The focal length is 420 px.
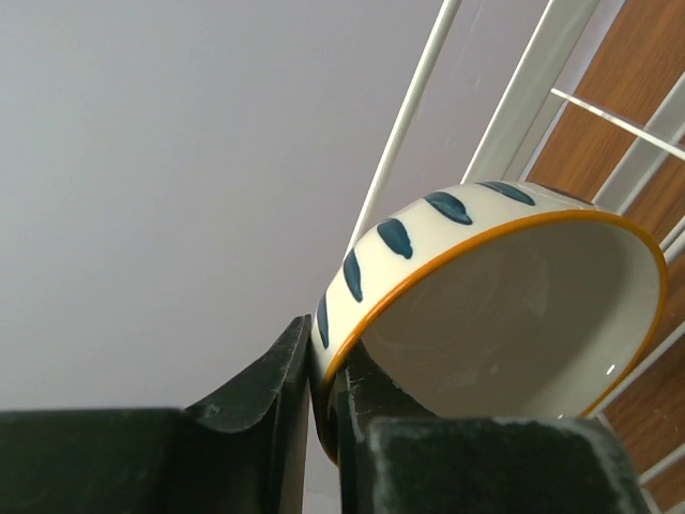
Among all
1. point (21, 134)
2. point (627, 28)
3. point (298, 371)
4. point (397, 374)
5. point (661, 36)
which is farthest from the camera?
point (21, 134)

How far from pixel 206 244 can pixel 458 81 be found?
25.3 centimetres

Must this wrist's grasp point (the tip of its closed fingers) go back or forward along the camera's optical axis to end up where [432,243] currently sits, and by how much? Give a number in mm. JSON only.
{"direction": "back", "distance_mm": 52}

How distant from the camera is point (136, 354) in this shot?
0.451 meters

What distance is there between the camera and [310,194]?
14.00 inches

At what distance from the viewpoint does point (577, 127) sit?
28.0 centimetres

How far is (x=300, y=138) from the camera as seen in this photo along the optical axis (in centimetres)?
33.1

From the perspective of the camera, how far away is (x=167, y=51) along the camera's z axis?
0.974 ft

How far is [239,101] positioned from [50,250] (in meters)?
0.231

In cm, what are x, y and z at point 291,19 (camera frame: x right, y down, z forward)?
(-4.0, -16.7, 28.7)

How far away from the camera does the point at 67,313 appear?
420mm

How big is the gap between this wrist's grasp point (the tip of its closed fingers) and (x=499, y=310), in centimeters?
6.5

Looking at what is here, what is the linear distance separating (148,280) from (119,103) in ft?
0.536

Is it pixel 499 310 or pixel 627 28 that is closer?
pixel 499 310

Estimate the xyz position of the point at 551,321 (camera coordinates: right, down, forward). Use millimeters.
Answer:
(74, 22, 152)

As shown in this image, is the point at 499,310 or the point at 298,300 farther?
the point at 298,300

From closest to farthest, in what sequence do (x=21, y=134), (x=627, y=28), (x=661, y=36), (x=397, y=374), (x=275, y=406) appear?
(x=275, y=406), (x=397, y=374), (x=661, y=36), (x=627, y=28), (x=21, y=134)

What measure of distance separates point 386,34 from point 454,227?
248 millimetres

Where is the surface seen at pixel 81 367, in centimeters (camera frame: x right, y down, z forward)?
(-29.9, 12.0, 46.1)

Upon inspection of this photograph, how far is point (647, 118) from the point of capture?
0.222 meters

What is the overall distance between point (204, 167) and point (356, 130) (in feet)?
0.421

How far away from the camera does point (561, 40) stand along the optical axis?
0.435 feet

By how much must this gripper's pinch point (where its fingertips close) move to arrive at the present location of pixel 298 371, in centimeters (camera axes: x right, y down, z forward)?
(-0.4, 0.1, -5.2)

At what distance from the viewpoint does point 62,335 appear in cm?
43.6

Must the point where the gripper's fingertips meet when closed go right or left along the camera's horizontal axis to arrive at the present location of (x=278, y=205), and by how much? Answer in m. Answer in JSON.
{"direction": "left", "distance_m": 0.053}

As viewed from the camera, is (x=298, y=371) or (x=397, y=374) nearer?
(x=298, y=371)

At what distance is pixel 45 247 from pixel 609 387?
44.3 centimetres
